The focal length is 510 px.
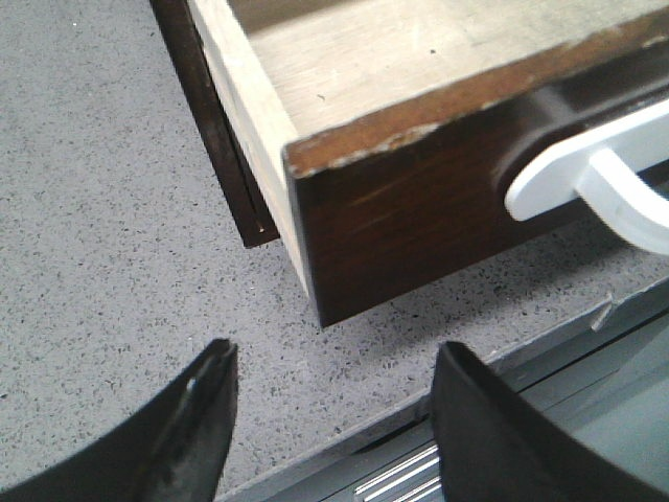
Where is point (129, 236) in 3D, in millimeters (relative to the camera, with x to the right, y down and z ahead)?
(-131, 4, 330)

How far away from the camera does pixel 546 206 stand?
0.480 feet

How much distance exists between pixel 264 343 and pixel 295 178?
0.660 feet

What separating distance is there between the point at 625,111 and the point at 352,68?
12.6cm

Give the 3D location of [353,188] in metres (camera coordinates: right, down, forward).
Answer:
(0.004, -0.009, 0.107)

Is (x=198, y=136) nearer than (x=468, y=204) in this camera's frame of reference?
No

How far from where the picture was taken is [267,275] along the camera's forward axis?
1.007 feet

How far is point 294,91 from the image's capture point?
0.218 m

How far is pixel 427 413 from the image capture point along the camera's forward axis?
0.278 meters

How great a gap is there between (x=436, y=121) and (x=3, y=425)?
27.9 centimetres

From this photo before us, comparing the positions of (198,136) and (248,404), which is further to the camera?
(198,136)

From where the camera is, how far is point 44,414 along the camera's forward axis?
0.880 ft

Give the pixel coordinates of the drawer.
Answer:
[408,200]

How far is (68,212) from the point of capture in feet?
1.128

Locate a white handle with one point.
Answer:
(597, 179)

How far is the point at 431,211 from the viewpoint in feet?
0.420

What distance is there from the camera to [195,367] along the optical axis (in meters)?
0.096

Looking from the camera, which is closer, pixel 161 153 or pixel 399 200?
pixel 399 200

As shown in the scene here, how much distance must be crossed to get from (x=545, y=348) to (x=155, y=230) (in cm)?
24.6
